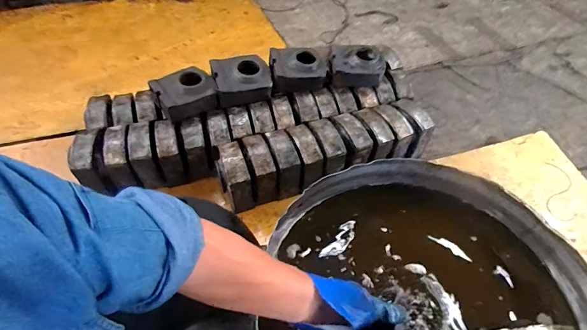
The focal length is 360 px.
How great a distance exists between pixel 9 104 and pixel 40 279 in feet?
5.65

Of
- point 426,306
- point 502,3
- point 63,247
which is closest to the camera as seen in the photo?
point 63,247

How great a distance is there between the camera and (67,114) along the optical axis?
4.894 feet

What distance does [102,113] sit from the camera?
1218 millimetres

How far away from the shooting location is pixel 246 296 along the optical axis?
0.46 meters

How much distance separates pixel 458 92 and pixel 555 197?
2.026 feet

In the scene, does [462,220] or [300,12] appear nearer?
[462,220]

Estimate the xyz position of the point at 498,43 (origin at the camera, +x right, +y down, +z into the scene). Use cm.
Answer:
(110.7, -65.6, 195.4)

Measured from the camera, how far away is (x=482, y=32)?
2.03 m

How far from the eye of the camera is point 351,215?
774mm

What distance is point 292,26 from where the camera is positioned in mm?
1942

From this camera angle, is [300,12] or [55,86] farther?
[300,12]

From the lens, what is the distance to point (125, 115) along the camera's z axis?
1.23m

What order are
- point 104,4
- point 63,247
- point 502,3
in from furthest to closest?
point 502,3 > point 104,4 > point 63,247

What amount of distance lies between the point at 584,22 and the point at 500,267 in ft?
7.10

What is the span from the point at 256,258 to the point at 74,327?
0.21m

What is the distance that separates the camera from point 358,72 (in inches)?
50.66

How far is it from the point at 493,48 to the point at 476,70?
255mm

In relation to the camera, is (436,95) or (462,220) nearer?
(462,220)

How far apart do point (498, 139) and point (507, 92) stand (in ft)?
1.13

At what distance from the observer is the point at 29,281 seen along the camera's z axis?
0.26 meters

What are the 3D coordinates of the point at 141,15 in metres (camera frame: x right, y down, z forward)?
(-0.856, -0.838, 2.027)

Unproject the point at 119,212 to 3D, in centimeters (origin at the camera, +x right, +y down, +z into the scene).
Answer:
(-16.4, 4.5, 34.1)
